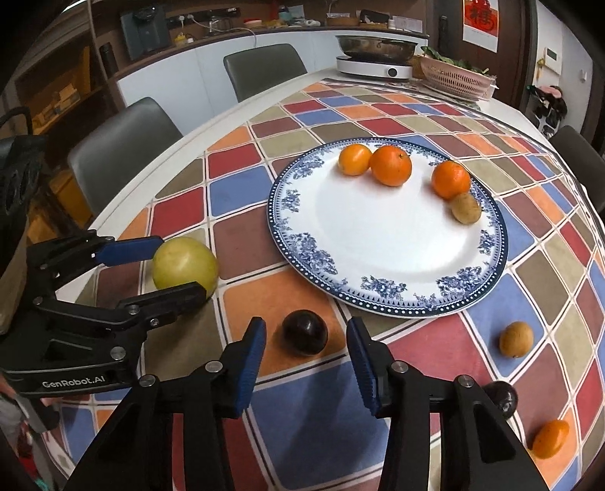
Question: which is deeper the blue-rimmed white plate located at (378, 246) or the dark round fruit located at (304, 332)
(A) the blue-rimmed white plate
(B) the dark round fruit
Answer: (A) the blue-rimmed white plate

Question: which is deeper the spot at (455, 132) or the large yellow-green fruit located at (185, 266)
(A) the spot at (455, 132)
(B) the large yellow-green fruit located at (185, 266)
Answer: (A) the spot at (455, 132)

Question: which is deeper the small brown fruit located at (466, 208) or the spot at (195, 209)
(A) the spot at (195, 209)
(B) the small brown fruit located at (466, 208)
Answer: (A) the spot at (195, 209)

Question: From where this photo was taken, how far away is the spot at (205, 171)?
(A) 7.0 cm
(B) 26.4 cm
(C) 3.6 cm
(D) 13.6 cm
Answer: (B) 26.4 cm

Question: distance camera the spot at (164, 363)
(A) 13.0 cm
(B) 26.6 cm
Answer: (A) 13.0 cm

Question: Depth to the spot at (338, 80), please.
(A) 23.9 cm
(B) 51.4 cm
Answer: (B) 51.4 cm

